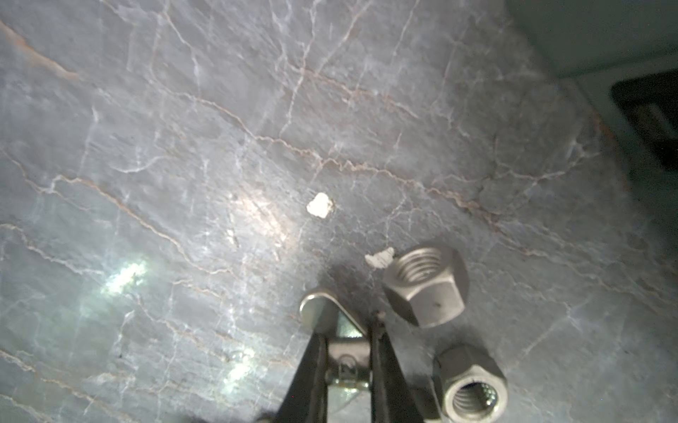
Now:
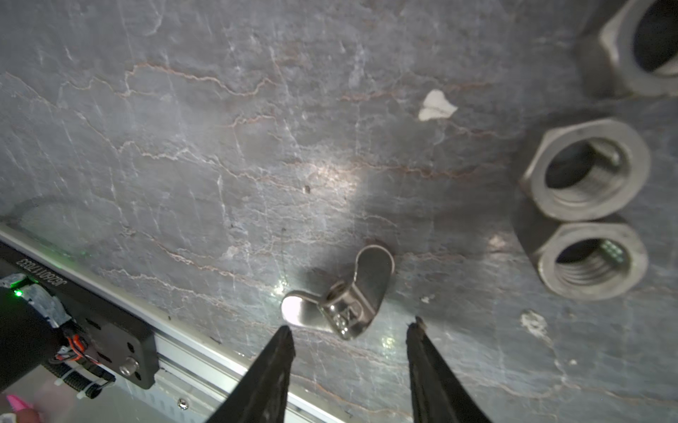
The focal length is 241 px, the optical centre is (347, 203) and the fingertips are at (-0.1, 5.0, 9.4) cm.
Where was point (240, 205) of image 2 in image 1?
[143, 343]
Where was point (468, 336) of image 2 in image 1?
out of view
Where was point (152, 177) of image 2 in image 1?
[27, 271]
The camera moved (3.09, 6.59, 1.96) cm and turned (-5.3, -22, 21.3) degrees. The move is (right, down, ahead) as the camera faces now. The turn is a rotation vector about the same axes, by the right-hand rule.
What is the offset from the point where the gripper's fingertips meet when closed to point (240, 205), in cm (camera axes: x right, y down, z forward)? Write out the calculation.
Same point in image 1: (143, 343)
Lens distortion: small
Corrected for the turn = (143, 343) rotated by (5.3, 22, -21.3) degrees = (316, 331)
Disparity in y = 331 - 205 = 126 px
Pixels from centre = 331 - 203 = 128 px
Depth = (focal length * move down - pixels from centre * move ahead) / disparity = (241 * 6.59 - 128 * 1.96) / 126 = (1588.19 - 250.88) / 126 = 1337.31 / 126 = 10.6 cm
Right of the camera = (x - centre x) * depth / focal length = (240 - 347) * 10.6 / 241 = -4.7 cm
Down from the camera = (y - centre y) * depth / focal length = (205 - 203) * 10.6 / 241 = 0.1 cm
From the fingertips = (right, down, depth) - fingertips = (-4.7, 0.1, 10.6) - (-0.1, 5.0, 9.4) = (-4.6, -4.9, 1.2) cm
Is that point where the fingertips would close? no
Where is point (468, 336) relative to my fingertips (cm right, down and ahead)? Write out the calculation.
Same point in image 1: out of view, so can't triangulate
Depth by eye: about 10.2 cm
Right of the camera: about 5.1 cm
Down from the camera: about 5.3 cm
From the fingertips = (right, down, depth) - fingertips = (5.1, 5.3, 10.2) - (-0.1, 5.0, 9.4) = (5.2, 0.3, 0.8) cm
Is that point where the fingertips would close? no
